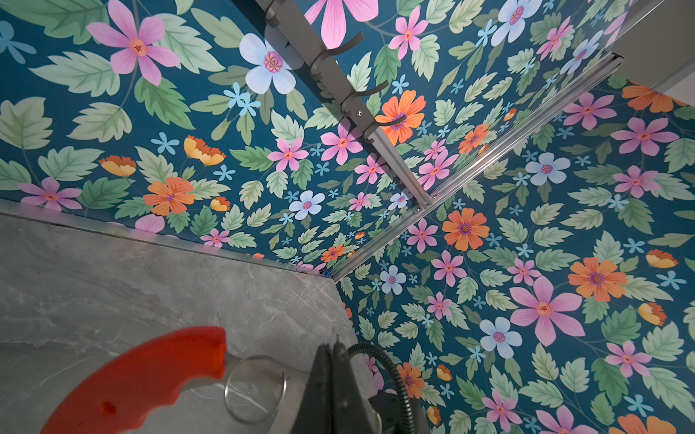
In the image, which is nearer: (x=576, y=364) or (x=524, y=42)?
(x=524, y=42)

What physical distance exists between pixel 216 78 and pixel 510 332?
78.5cm

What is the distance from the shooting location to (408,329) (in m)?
0.731

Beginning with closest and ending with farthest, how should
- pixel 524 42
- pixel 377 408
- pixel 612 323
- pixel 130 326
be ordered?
pixel 377 408 < pixel 130 326 < pixel 524 42 < pixel 612 323

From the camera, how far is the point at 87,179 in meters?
0.345

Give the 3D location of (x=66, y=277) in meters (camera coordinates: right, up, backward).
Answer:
(-0.337, -0.069, -0.306)

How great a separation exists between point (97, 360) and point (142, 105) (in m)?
0.296

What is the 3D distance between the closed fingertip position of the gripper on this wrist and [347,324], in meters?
0.701

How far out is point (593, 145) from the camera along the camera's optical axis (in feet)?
1.967

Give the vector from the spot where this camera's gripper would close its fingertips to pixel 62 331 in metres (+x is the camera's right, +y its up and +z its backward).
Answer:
(-0.308, -0.069, -0.182)

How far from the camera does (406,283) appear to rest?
77.1 centimetres

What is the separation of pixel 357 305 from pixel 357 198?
386mm

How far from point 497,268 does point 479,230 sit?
0.347 feet

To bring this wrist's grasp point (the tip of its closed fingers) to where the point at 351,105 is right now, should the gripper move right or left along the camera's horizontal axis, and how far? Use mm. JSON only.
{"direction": "right", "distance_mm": 29}

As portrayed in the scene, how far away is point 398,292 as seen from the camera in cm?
77.5

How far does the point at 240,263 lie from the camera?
55.1 cm

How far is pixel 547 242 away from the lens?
0.600m

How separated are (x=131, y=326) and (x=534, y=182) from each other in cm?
90.2

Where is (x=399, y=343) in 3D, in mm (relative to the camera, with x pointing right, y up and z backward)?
(200, -350, -736)

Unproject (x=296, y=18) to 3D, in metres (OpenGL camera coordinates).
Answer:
(-0.041, 0.213, -0.274)

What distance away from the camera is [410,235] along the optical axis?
804 mm

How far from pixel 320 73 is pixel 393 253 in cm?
62.6

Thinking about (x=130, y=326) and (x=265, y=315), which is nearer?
(x=130, y=326)

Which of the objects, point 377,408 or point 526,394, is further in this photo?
point 526,394

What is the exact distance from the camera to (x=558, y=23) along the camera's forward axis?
0.466m

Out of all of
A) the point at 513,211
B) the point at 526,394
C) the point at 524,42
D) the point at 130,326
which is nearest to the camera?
the point at 130,326

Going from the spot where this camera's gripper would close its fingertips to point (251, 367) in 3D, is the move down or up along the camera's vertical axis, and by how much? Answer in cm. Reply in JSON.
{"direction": "down", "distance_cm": 19.1}
